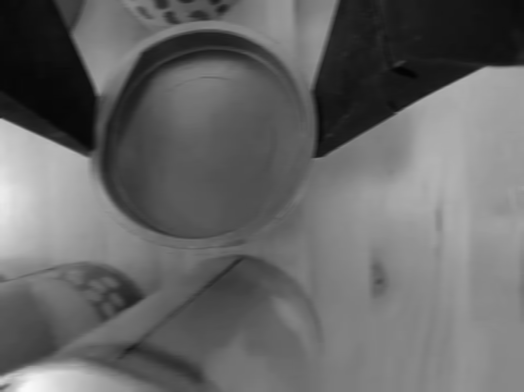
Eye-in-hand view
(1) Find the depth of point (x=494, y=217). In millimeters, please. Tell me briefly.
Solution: Roughly 178 mm from the viewpoint.
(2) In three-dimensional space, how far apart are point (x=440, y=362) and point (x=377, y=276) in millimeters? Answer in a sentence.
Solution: They're about 51 mm apart.
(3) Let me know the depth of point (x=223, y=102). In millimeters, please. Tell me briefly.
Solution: About 109 mm.
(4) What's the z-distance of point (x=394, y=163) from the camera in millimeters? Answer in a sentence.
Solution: Its depth is about 184 mm.
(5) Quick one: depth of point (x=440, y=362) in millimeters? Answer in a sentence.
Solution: Point (x=440, y=362) sits about 182 mm away.
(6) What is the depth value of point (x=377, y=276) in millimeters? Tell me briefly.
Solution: Roughly 186 mm.
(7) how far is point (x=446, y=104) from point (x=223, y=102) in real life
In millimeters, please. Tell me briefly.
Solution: Around 125 mm, point to point.
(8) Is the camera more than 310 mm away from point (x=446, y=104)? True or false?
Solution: False
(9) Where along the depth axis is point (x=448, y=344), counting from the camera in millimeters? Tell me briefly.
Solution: 182 mm.
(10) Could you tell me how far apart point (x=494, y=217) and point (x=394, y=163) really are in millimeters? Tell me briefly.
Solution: Around 51 mm.
